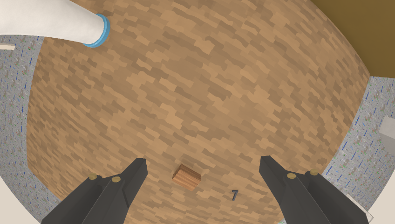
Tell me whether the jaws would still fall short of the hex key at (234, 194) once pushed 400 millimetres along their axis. no
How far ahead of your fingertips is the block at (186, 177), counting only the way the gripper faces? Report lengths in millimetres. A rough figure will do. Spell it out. two hundred forty-five millimetres
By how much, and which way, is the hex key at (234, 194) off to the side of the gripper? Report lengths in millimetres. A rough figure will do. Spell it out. right: ninety-seven millimetres
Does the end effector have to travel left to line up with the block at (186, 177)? yes
